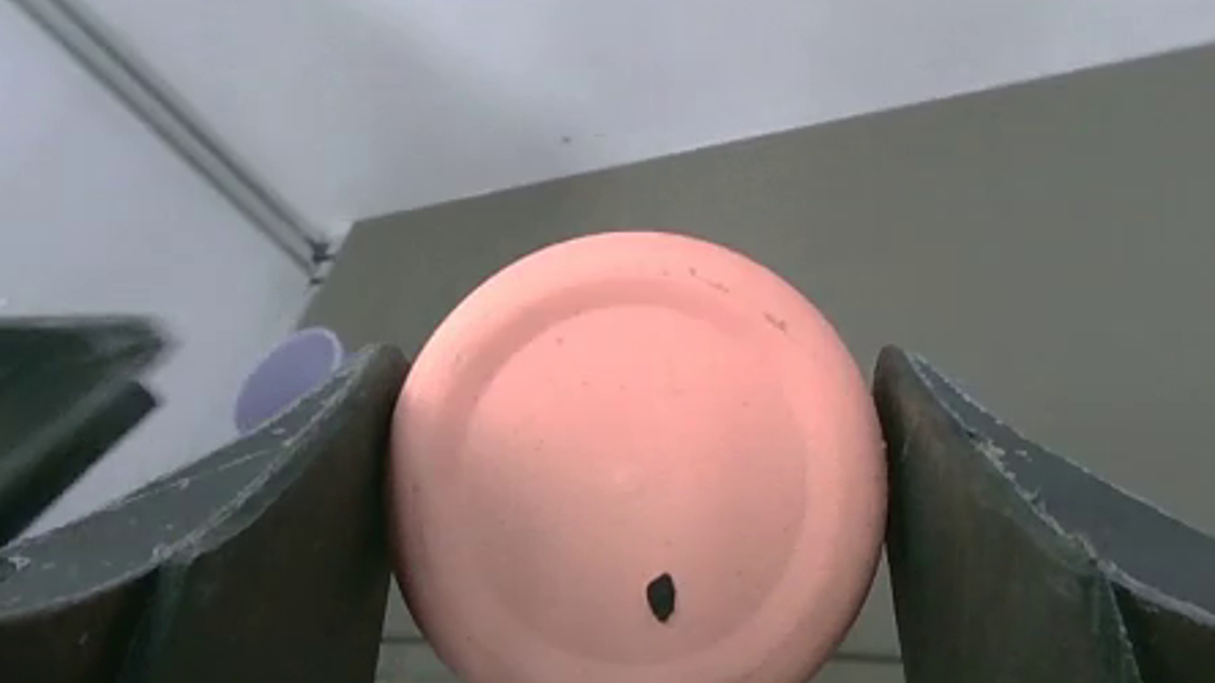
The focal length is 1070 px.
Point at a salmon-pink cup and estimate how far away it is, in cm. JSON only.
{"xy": [640, 465], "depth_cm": 11.8}
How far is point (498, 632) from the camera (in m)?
0.115
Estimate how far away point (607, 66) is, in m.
0.836
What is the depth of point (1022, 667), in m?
0.087
